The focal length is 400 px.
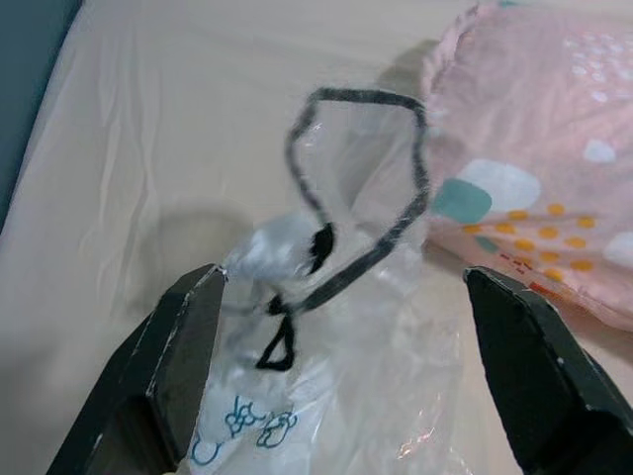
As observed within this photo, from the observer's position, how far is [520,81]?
368 millimetres

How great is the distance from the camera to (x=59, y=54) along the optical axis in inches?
18.99

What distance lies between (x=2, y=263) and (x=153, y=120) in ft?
0.656

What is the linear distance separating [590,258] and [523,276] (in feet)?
0.187

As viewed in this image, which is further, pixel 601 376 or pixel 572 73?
pixel 572 73

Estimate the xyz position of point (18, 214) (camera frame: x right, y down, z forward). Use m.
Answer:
(-0.287, -0.022, 0.382)

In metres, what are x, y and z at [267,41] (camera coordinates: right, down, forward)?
(-0.067, -0.252, 0.517)

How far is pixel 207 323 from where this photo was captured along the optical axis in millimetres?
95

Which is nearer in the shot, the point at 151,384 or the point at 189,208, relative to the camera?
the point at 151,384

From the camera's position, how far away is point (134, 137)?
16.84 inches

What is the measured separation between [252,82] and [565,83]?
0.327m

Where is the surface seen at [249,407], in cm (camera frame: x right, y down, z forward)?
(-4.2, 10.2, 24.0)

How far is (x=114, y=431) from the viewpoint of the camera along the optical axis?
0.063 metres

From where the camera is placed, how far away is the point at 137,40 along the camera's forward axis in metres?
0.497

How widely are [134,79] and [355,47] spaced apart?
0.278 meters

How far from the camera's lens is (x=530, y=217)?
1.109 ft

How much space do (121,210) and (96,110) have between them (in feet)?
0.447

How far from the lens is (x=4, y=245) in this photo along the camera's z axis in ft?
1.203

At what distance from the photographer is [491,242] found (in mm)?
365

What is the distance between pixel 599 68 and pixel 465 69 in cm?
12.1

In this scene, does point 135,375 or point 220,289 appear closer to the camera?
point 135,375

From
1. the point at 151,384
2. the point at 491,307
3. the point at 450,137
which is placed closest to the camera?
the point at 151,384

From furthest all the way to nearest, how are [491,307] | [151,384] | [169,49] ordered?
[169,49]
[491,307]
[151,384]
